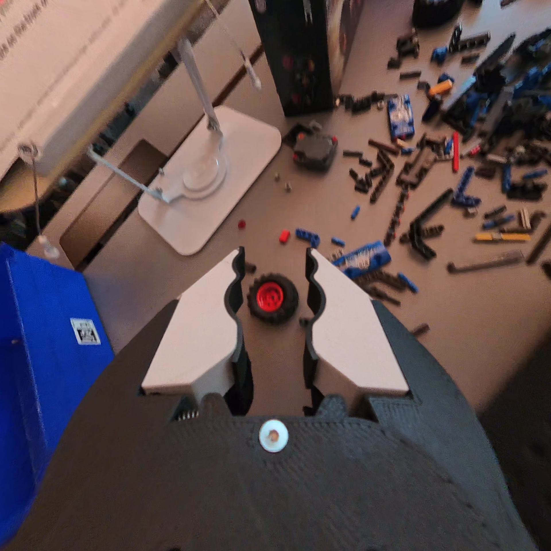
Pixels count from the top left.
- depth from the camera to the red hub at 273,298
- 26 centimeters
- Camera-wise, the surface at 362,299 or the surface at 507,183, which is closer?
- the surface at 362,299
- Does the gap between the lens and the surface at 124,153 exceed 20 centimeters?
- yes
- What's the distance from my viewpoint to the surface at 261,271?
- 29 centimeters
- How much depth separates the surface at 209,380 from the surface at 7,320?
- 31 centimeters
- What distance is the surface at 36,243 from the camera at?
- 46 centimeters
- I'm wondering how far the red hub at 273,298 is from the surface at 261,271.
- 5 centimeters
